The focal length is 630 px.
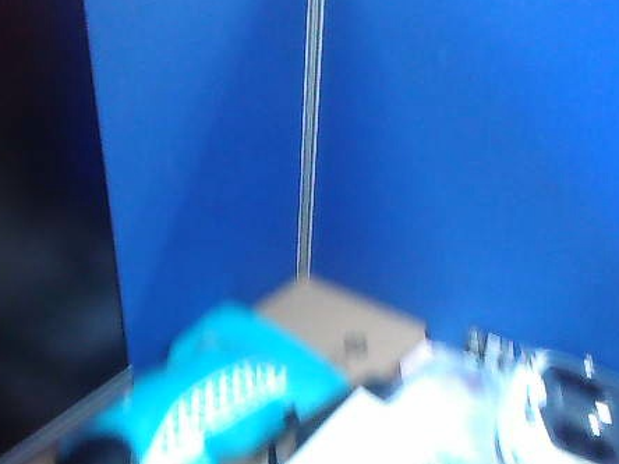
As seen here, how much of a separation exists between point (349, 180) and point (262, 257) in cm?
12.3

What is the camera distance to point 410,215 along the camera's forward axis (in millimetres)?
647

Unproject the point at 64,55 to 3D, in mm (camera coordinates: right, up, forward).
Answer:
(-106, 77, 281)

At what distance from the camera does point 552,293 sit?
0.589m

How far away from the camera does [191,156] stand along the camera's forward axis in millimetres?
531

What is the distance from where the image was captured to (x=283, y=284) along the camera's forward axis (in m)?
0.737

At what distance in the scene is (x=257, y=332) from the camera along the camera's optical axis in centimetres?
60.1

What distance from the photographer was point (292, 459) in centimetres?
39.7

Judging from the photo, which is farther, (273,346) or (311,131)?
(311,131)

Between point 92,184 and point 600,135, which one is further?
point 600,135

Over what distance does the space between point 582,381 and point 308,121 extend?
0.357 m

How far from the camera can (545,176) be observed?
554 mm

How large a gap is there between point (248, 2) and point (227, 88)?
0.230 ft

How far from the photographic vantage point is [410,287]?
0.680m

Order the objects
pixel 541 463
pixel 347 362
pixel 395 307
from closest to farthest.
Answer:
pixel 541 463 < pixel 347 362 < pixel 395 307

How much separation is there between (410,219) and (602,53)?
229 mm

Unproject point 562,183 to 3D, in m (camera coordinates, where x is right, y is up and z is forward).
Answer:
(0.216, 0.041, 0.548)

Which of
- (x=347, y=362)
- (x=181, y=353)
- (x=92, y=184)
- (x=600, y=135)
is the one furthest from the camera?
(x=347, y=362)

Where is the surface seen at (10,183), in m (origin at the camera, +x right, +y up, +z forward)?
(-0.129, 0.021, 0.274)

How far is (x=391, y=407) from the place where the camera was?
56.1cm

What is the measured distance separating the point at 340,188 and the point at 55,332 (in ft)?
1.349

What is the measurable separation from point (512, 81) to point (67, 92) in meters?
0.382

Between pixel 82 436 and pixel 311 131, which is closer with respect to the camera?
pixel 82 436
